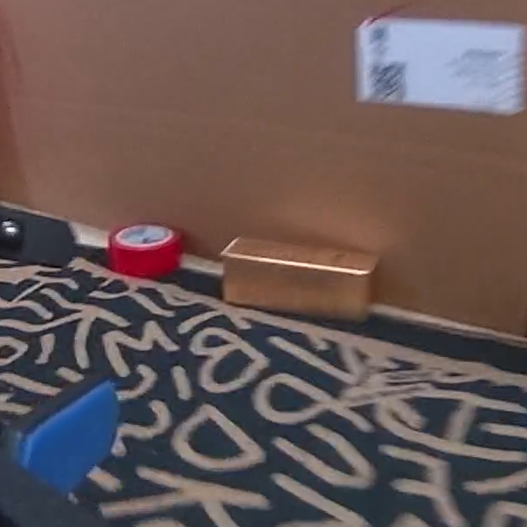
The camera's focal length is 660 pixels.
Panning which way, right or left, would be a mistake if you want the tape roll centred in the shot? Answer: right
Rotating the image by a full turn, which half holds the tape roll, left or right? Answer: left
